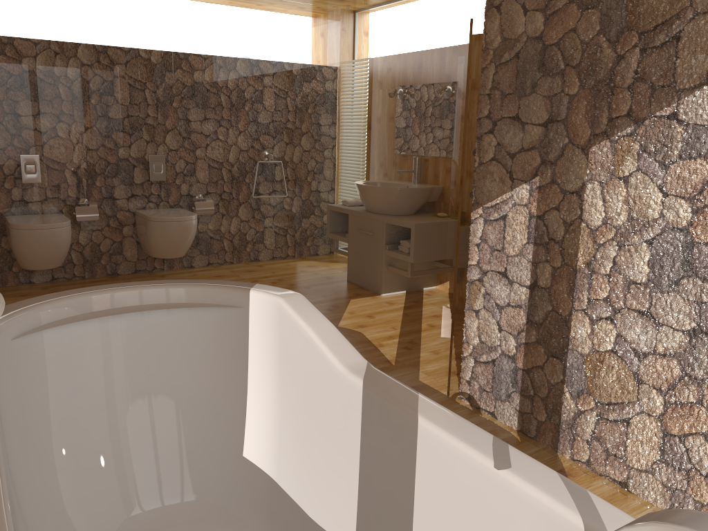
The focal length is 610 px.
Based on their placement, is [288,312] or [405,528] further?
[288,312]

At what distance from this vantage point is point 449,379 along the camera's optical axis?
2714mm

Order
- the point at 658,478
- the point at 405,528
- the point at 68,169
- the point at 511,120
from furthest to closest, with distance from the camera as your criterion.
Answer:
the point at 68,169 → the point at 511,120 → the point at 658,478 → the point at 405,528

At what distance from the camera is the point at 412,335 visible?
3.56 meters

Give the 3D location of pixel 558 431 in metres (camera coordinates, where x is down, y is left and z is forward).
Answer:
(0.60, -0.74, 2.23)

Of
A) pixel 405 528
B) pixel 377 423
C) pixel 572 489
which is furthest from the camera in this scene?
pixel 377 423

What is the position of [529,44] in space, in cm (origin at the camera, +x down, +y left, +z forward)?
(-78, -62, 217)

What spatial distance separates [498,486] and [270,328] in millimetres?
867

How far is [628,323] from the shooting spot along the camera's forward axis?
1951 millimetres

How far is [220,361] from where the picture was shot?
1.83 m

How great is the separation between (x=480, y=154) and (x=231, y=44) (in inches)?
126

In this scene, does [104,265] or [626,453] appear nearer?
[626,453]

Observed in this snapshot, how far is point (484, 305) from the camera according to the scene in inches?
97.9

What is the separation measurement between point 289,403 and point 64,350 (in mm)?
617

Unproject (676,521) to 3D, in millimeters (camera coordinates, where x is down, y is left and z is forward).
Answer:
(173, -217, 413)

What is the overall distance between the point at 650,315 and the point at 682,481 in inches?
19.9

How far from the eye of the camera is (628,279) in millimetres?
1935

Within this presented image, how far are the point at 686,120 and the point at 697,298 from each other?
0.51 meters

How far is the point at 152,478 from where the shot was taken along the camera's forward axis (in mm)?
1762

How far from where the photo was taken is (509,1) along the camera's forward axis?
2.23m

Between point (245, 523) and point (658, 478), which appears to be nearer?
point (245, 523)

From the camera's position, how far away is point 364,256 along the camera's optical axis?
455 cm

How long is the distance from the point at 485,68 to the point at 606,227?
800 millimetres
